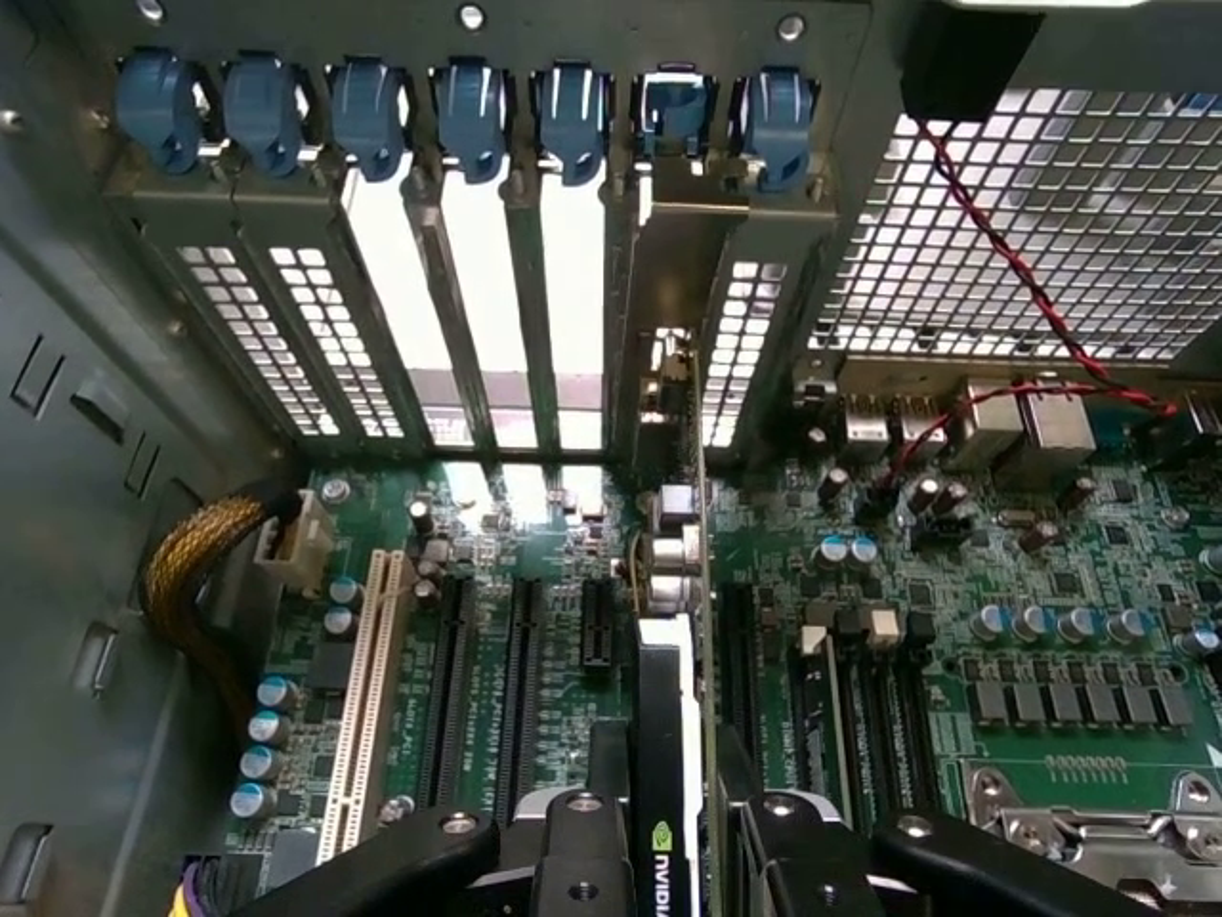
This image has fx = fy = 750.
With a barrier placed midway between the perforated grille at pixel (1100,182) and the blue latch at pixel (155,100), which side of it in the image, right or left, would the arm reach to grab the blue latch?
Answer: left
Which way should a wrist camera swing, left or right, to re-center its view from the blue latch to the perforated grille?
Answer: right
